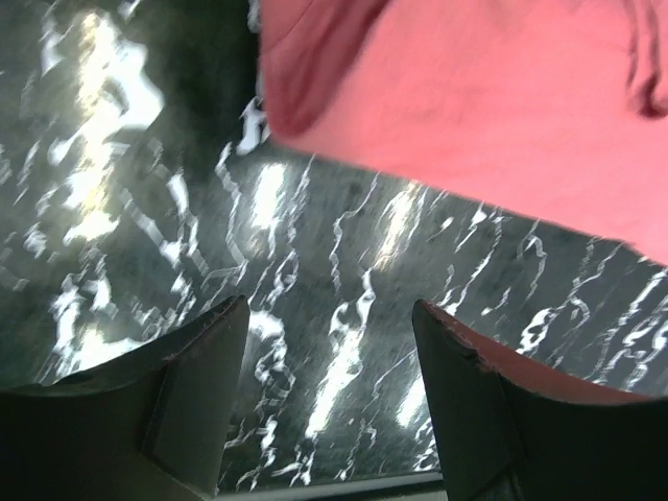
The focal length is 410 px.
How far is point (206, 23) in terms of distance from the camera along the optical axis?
0.501 feet

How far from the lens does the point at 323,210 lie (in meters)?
0.210

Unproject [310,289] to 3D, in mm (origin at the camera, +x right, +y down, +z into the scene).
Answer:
(-15, 20, 236)

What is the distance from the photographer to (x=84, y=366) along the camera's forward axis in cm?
22.0

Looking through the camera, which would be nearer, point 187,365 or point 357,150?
point 187,365

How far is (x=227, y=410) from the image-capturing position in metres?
0.123

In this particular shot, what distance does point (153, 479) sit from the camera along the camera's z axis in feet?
0.247

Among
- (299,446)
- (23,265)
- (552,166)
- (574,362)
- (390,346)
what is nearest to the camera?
(23,265)

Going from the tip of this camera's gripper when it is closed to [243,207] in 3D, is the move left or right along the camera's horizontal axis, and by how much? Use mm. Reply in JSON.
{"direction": "left", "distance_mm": 43}

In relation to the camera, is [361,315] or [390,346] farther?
[390,346]

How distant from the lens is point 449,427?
10.6cm

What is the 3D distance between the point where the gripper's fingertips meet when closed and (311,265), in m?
0.080

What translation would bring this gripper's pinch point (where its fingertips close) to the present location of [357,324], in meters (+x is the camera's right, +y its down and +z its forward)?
(0.016, 0.025, 0.113)

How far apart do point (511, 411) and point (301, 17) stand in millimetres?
152

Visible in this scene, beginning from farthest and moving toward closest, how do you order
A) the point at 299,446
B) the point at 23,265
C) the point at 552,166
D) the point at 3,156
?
1. the point at 299,446
2. the point at 552,166
3. the point at 23,265
4. the point at 3,156

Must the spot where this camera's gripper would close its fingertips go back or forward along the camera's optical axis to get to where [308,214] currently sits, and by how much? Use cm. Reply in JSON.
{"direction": "forward", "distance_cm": 6.0}

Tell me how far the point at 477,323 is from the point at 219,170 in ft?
0.689

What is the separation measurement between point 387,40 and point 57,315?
0.198 metres

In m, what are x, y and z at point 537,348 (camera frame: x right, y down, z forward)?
(0.167, 0.078, 0.334)

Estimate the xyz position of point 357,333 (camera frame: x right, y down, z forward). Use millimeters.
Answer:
(14, 52, 266)

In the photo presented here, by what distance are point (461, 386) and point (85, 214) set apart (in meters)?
0.170

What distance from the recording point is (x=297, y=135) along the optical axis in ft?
0.533

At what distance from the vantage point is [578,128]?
0.205 metres

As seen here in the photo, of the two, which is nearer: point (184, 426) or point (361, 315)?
point (184, 426)

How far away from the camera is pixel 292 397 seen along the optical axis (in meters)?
0.283

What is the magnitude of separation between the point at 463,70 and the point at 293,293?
142 millimetres

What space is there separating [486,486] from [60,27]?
0.621 feet
